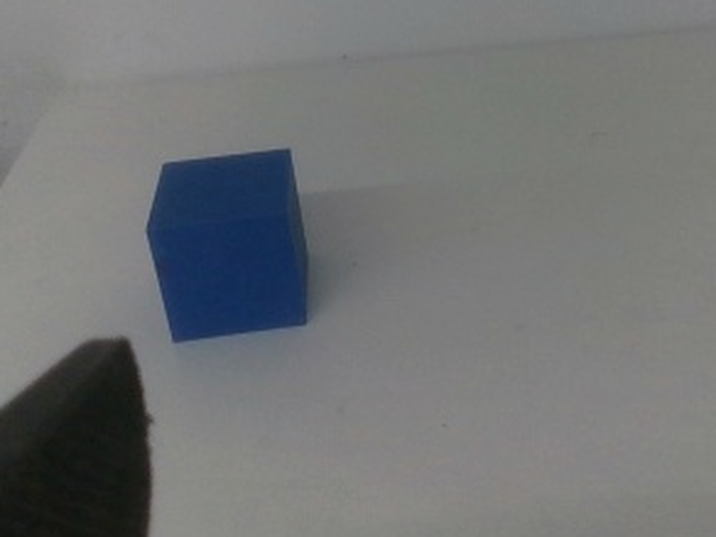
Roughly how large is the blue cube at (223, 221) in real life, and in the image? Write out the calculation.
Real size ≈ 6.7 cm
Endpoints: (215, 159), (238, 331)
Size in the image = √((238 - 215)² + (331 - 159)²) = 174 px
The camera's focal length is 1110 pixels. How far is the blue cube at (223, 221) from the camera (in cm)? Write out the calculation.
Depth = focal length · real size / size in the image = 1110 · 6.7 / 174 = 42.7 cm
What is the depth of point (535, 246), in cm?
46.0
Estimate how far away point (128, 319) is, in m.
0.436
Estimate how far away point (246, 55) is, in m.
0.643
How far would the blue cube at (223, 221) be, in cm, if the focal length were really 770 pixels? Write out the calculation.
Depth = focal length · real size / size in the image = 770 · 6.7 / 174 = 29.6 cm
